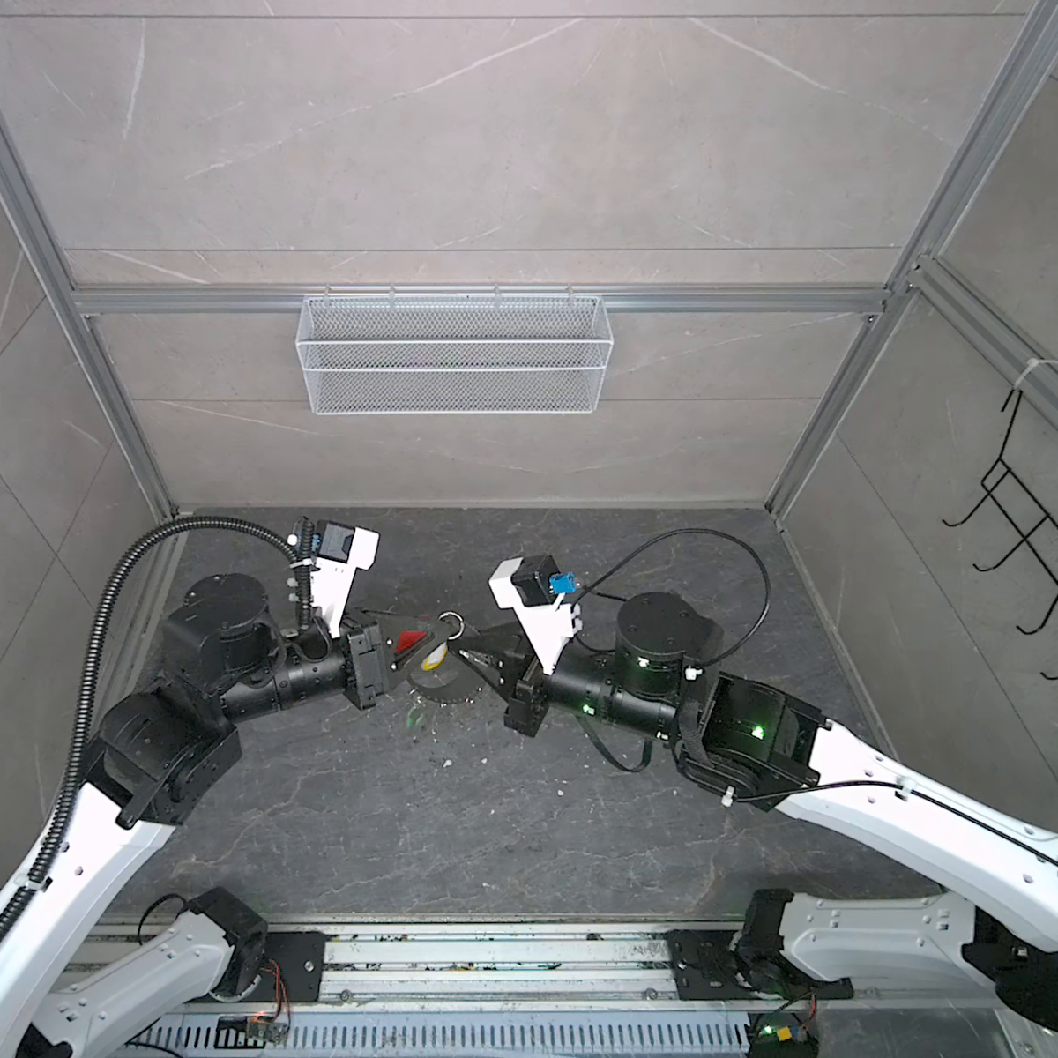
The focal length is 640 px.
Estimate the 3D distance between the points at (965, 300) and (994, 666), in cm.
46.0
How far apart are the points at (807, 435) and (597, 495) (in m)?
0.374
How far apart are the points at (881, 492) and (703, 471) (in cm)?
28.7
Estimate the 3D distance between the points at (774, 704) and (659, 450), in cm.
77.8
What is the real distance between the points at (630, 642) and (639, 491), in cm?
87.6
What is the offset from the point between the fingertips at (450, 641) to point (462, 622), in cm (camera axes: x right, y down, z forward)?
1.1, -1.9, -2.2
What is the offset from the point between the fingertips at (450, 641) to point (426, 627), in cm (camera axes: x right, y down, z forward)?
-2.1, -1.7, -3.7
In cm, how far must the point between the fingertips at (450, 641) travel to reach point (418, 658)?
4.8
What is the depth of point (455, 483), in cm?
122.5
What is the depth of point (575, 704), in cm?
51.9
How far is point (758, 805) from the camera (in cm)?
47.4
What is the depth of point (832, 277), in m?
0.925
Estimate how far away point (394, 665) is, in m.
0.532
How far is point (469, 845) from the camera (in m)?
0.843
